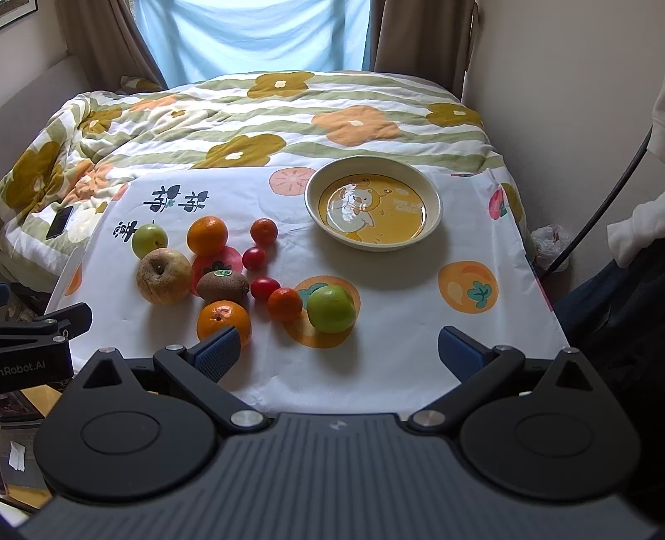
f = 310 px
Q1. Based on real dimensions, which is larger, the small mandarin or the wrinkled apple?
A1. The wrinkled apple

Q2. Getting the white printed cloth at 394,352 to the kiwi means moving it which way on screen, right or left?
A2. Left

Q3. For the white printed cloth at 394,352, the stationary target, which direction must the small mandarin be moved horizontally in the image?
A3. Right

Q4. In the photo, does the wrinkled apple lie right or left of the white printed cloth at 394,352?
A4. Left

